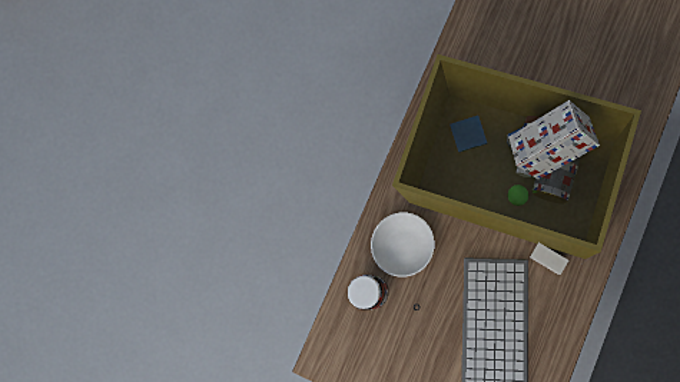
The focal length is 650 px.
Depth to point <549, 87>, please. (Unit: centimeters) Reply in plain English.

Maybe 113cm.

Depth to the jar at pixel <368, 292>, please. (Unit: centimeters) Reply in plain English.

Maybe 128cm.

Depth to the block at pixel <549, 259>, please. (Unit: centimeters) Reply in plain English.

Maybe 125cm.

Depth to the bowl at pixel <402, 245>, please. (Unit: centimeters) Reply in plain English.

Maybe 137cm.

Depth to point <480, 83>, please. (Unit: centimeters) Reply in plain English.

Maybe 124cm.

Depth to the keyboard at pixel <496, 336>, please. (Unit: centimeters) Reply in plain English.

Maybe 128cm.

